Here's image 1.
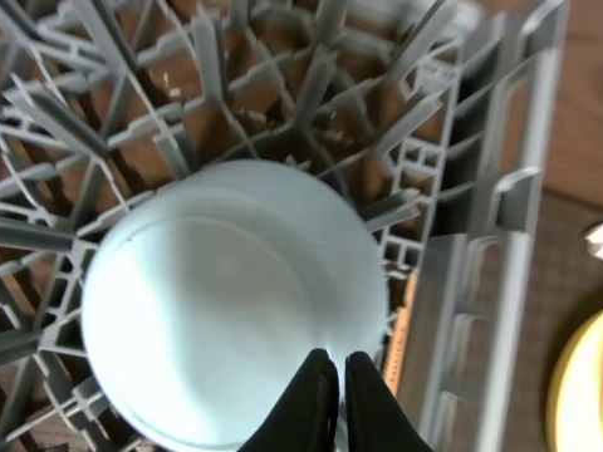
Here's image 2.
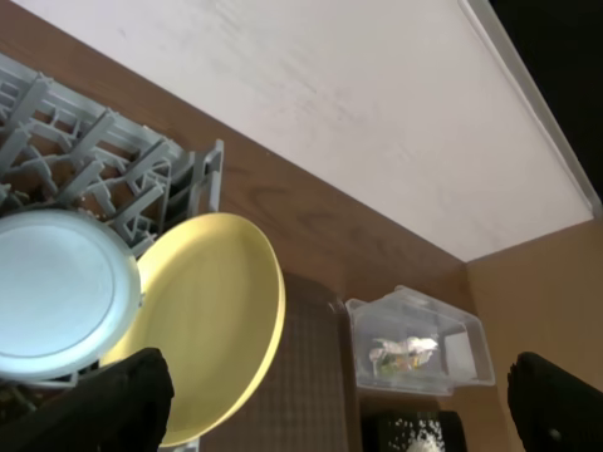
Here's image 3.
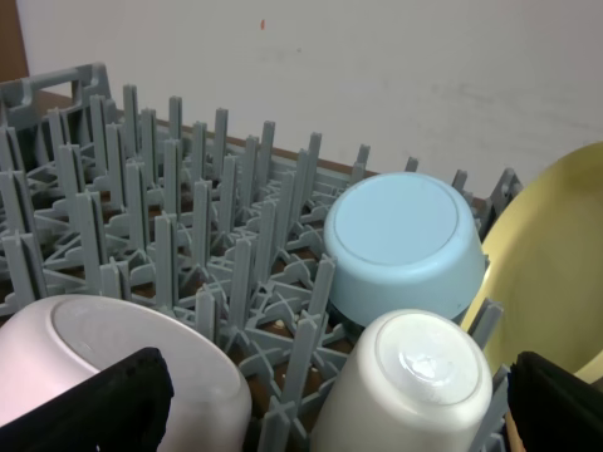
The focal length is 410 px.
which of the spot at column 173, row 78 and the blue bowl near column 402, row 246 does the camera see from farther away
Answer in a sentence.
That would be the spot at column 173, row 78.
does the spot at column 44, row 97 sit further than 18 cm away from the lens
yes
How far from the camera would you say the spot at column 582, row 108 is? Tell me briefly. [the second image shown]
Around 69 cm.
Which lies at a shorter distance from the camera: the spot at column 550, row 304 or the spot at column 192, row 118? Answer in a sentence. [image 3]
The spot at column 550, row 304 is nearer the lens.
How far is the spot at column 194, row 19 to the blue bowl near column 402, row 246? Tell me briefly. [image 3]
Roughly 48 cm in a straight line.
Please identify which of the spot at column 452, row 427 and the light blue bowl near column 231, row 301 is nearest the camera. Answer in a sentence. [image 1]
The light blue bowl near column 231, row 301 is the nearer one.
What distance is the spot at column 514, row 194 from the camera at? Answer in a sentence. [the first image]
Its depth is about 19 cm.
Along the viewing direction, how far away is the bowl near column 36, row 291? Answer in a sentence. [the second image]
It's roughly 26 cm from the lens.
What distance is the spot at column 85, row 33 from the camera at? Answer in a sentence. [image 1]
The camera is 24 cm from the spot at column 85, row 33.
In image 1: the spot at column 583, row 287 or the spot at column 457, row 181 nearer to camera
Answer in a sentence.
That would be the spot at column 457, row 181.
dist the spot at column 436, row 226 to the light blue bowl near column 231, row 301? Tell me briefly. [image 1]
Roughly 17 cm in a straight line.
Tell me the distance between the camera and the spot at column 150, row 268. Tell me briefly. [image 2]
Looks like 39 cm.
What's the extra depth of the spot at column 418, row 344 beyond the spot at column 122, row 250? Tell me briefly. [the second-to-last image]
Around 45 cm deeper.
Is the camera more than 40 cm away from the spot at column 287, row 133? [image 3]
yes
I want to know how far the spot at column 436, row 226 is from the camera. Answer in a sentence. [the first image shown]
I'd estimate 26 cm.
